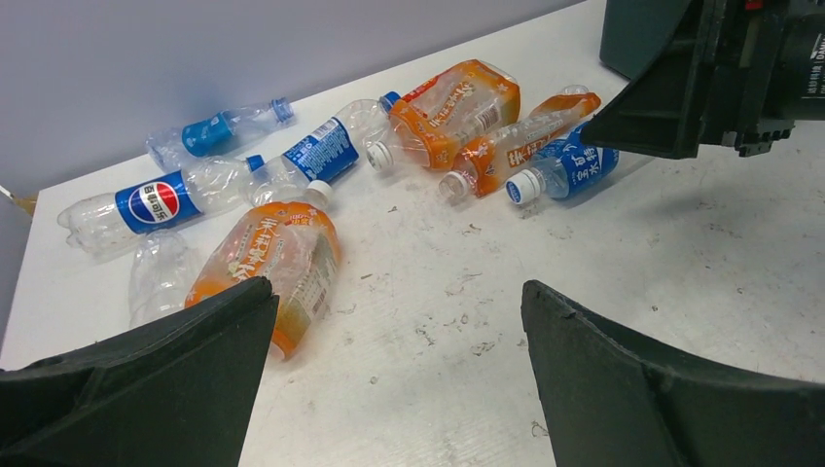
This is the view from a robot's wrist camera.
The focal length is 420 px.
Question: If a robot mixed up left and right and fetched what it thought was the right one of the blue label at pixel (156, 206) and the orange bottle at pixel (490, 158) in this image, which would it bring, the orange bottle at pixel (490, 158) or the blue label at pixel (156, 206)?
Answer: the blue label

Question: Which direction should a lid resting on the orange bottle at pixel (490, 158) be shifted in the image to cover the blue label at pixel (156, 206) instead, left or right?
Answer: left

